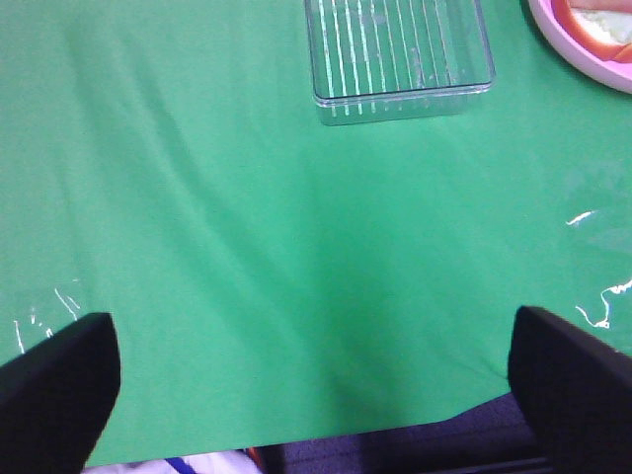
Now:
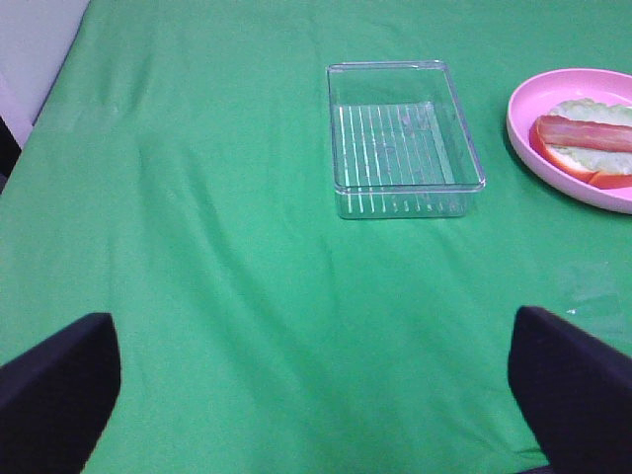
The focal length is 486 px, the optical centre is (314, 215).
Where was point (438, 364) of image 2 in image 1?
[433, 293]
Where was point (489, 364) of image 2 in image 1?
[484, 289]
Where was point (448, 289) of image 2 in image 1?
[445, 207]
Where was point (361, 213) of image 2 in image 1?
[347, 117]
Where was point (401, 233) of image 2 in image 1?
[394, 139]
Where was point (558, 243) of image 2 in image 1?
[570, 139]
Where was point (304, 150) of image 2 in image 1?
[274, 27]
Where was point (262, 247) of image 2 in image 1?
[236, 168]
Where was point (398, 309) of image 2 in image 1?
[391, 234]
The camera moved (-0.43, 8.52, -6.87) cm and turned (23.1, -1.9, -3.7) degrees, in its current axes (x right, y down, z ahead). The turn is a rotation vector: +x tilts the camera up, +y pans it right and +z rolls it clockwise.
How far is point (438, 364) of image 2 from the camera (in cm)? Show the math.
Same point in image 1: (433, 293)
Lens distortion: small
Without the rotation = (433, 293) rotated by (-23.1, 1.9, 3.7) degrees = (459, 533)
Disparity in y = 533 - 364 = 169 px
Pixels from centre = 533 - 215 = 318 px
Depth = (focal length * move down - pixels from centre * move ahead) / disparity = (486 * 8.52 - 318 * (-6.87)) / 169 = (4140.72 - (-2184.66)) / 169 = 6325.38 / 169 = 37.4 cm
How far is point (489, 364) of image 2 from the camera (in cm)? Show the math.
Same point in image 1: (484, 289)
Lens distortion: small
Without the rotation = (484, 289) rotated by (-23.1, 1.9, 3.7) degrees = (520, 533)
Disparity in y = 533 - 364 = 169 px
Pixels from centre = 533 - 215 = 318 px
Depth = (focal length * move down - pixels from centre * move ahead) / disparity = (486 * 8.52 - 318 * (-6.87)) / 169 = (4140.72 - (-2184.66)) / 169 = 6325.38 / 169 = 37.4 cm
